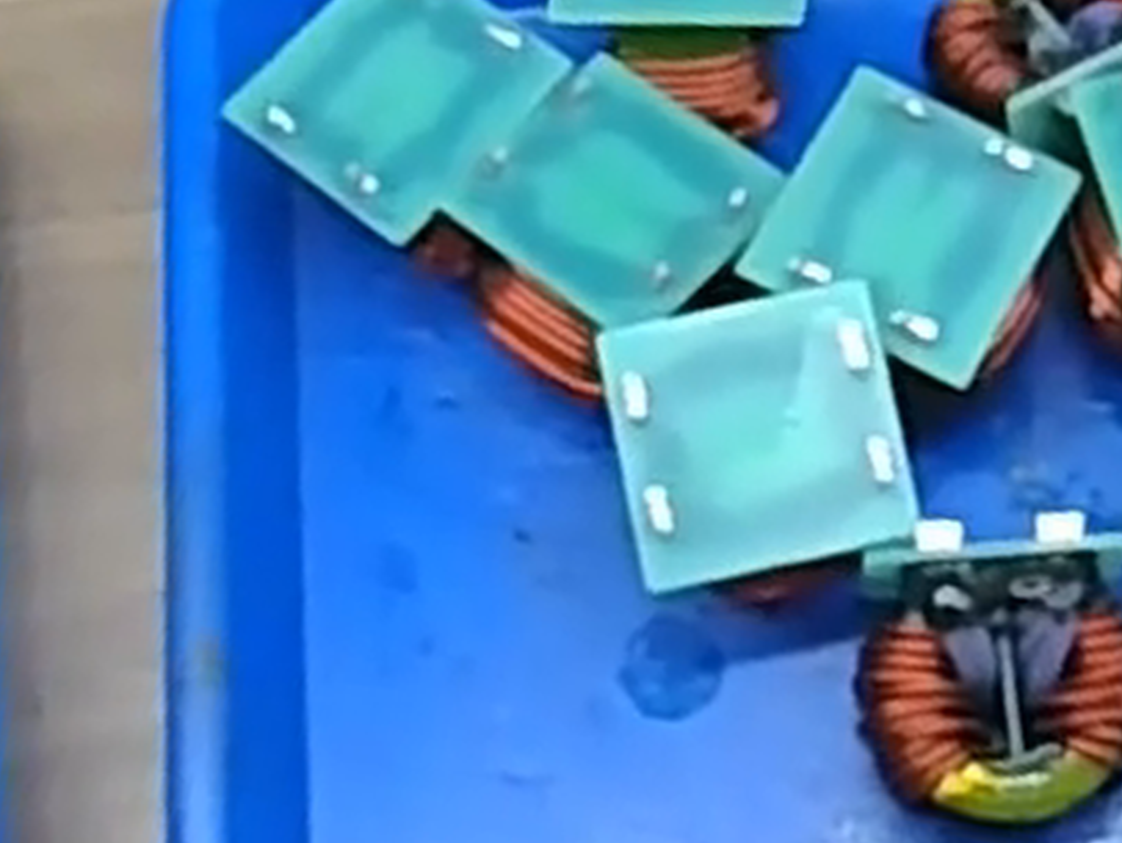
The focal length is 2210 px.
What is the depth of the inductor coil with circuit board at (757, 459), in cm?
38.6
